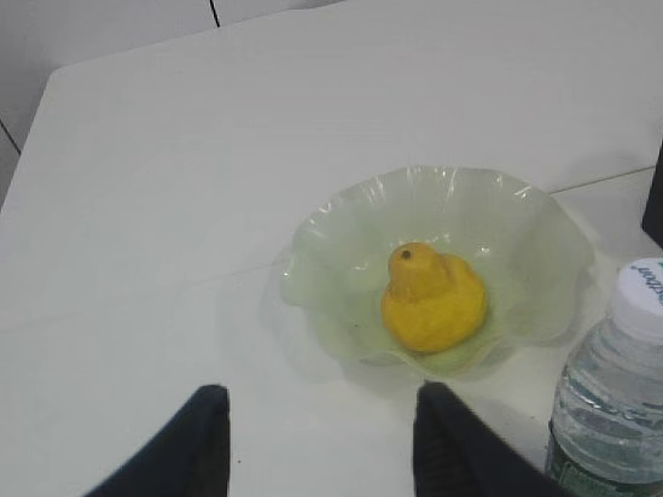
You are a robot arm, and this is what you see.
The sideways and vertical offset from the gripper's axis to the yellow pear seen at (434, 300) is 79 millimetres right and 90 millimetres down.
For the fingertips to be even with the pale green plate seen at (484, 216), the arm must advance 377 millimetres.
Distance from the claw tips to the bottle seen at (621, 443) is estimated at 196 millimetres.
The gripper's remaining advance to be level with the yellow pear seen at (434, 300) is 265 millimetres.
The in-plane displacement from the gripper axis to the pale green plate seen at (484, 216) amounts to 140 millimetres right and 63 millimetres down.
